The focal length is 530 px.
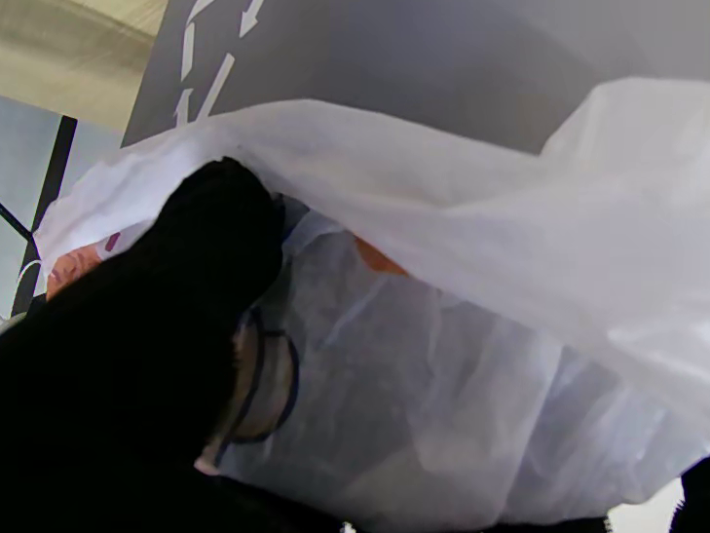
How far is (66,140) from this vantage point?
1.033m

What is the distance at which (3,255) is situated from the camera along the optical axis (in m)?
0.984

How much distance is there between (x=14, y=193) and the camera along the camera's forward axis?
985mm

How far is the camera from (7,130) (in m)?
0.964

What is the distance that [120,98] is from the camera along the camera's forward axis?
565mm

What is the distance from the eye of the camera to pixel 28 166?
997 mm
